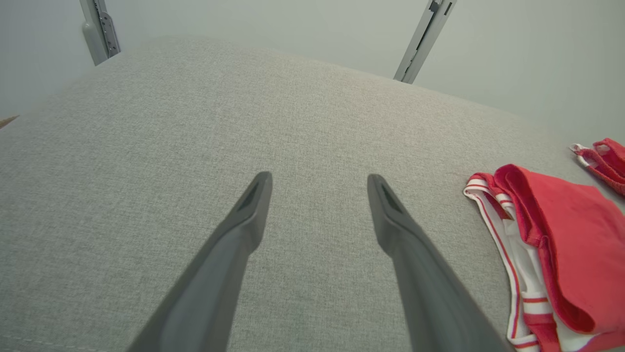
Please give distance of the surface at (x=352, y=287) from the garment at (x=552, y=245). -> 0.178 m.
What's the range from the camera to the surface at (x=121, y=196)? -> 0.185 m.
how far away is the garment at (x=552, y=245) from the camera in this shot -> 0.195 m.
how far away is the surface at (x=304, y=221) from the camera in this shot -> 0.205 m.
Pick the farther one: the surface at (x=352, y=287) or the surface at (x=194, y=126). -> The surface at (x=194, y=126).
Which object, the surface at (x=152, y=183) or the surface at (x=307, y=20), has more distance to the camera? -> The surface at (x=307, y=20).
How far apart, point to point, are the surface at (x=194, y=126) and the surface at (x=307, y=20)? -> 0.661 m.
